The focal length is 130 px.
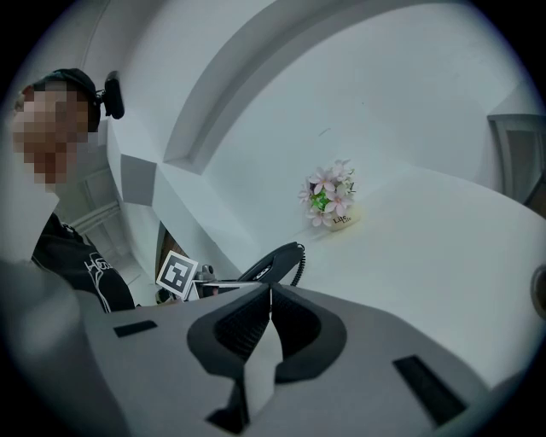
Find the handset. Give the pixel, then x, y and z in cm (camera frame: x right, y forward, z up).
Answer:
[274,259], at (0.2, 23.6, -7.8)

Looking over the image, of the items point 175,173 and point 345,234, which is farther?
point 175,173

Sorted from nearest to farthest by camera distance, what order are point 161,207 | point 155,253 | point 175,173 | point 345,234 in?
1. point 345,234
2. point 175,173
3. point 161,207
4. point 155,253

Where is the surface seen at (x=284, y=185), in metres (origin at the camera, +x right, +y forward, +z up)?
(0.046, 0.512, 0.129)

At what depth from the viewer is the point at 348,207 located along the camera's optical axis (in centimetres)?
33.4

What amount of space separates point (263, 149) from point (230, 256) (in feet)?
1.57

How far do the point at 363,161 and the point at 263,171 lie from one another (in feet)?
1.25

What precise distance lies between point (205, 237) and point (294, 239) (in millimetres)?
406

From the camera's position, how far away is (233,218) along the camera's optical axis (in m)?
0.66

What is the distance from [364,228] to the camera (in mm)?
296

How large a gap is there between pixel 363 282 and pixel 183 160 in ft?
2.88

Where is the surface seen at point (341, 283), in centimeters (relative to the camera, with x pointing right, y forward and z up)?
(13.3, 21.8, -12.9)

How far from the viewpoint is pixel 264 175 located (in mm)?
522

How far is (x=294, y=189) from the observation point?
50.2cm

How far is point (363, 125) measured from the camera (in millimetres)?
320

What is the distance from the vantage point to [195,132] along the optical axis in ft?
1.69

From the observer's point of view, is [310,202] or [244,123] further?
[244,123]

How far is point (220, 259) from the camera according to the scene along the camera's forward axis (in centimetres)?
57.2
